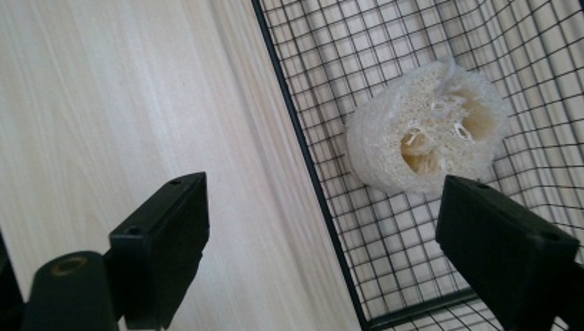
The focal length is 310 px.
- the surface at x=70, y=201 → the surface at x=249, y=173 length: 14.0 centimeters
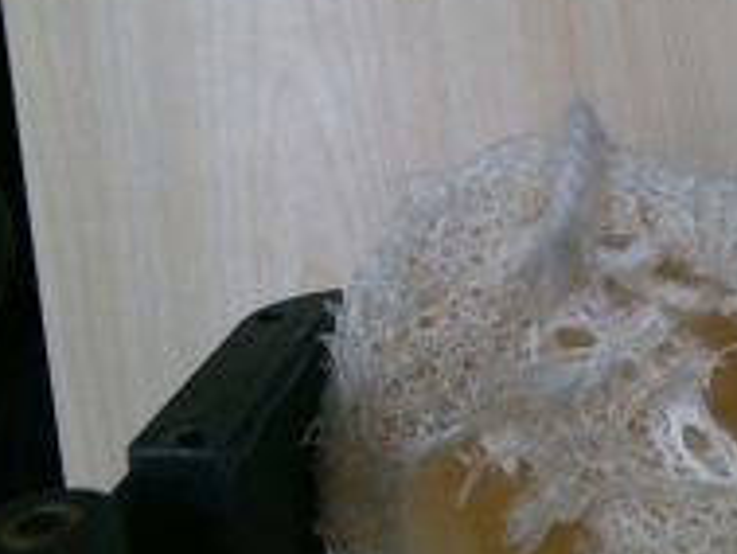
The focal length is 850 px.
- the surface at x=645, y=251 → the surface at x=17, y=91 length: 20.0 centimeters
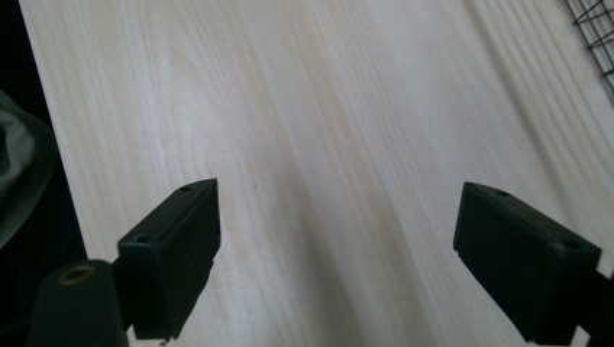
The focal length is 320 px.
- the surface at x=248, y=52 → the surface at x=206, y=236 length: 10.0 centimeters
